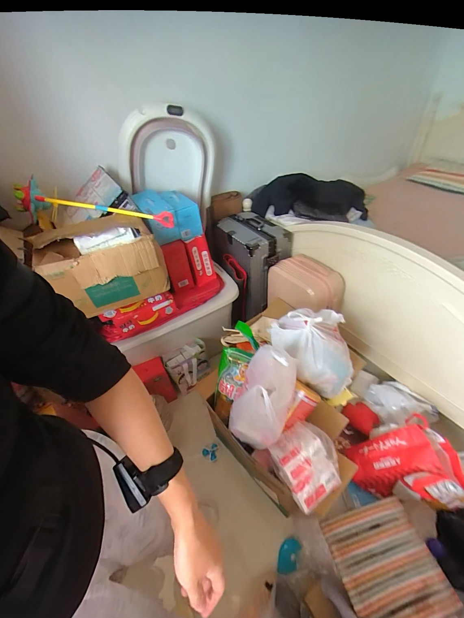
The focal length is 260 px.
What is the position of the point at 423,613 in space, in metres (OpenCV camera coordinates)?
(0.463, 0.738, 0.618)

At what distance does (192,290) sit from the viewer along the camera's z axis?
1227 mm

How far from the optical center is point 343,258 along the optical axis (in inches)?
46.34

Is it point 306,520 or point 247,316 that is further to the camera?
point 247,316

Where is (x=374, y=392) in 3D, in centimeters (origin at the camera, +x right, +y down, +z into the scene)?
(65.7, 38.5, 117.8)

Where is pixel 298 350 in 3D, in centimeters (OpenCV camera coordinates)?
(23.3, 14.5, 89.7)

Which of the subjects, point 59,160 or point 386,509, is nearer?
point 386,509

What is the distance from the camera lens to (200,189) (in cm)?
128.4

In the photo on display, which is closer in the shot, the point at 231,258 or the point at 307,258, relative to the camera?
the point at 307,258

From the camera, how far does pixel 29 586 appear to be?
236 mm

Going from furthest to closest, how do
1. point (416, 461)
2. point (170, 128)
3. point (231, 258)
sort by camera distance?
1. point (231, 258)
2. point (170, 128)
3. point (416, 461)

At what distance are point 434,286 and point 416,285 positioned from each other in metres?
0.055

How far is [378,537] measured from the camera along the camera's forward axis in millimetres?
720

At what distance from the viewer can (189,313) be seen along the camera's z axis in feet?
3.887

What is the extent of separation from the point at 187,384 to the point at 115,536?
0.876m

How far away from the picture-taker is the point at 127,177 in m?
1.104

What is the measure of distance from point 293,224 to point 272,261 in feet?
0.719

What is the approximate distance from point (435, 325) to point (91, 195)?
4.815ft

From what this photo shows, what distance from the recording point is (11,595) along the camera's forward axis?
221 millimetres

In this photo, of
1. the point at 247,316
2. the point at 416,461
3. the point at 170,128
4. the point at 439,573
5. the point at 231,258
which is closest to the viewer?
the point at 439,573

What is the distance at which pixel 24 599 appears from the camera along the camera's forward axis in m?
0.232

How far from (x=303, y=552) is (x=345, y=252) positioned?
1.129 m

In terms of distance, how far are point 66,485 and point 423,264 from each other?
1139 millimetres
